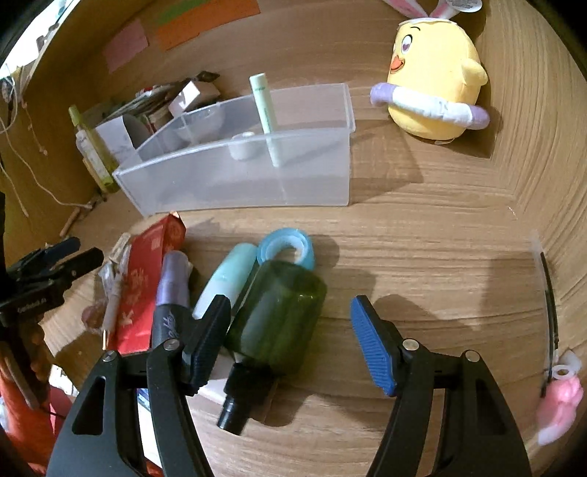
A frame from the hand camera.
closer one (the white roll located at (x=244, y=144), the purple-black bottle located at (x=171, y=293)): the purple-black bottle
farther from lens, the dark green bottle located at (x=279, y=316) or the mint tube located at (x=228, y=278): the mint tube
larger camera distance the red box located at (x=143, y=278) or the spot at pixel (x=131, y=343): the red box located at (x=143, y=278)
depth to the spot at pixel (x=126, y=110): 267 mm
depth order the spot at pixel (x=312, y=389) vs the spot at pixel (x=152, y=148) - farther: the spot at pixel (x=152, y=148)
far object the spot at pixel (x=451, y=205) vs the spot at pixel (x=332, y=406): the spot at pixel (x=451, y=205)
depth of the spot at pixel (x=171, y=147): 279 mm
